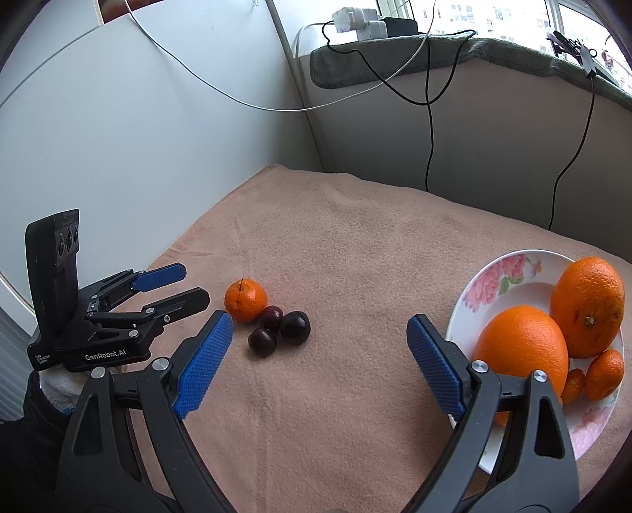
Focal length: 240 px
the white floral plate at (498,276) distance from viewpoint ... 149 millimetres.
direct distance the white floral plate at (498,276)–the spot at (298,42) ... 512 millimetres.
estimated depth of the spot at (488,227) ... 212 millimetres.
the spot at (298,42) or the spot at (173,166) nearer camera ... The spot at (173,166).
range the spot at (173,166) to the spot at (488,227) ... 416 millimetres.
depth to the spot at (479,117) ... 255 millimetres.
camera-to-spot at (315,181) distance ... 352 millimetres.
